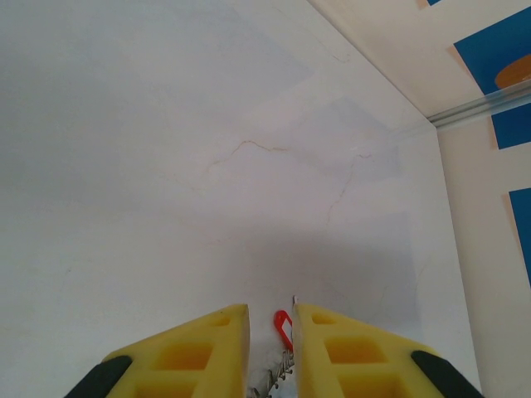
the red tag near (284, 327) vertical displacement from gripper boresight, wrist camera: Down 18 centimeters
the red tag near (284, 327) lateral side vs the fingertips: Right
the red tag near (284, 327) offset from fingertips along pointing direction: 16 centimeters
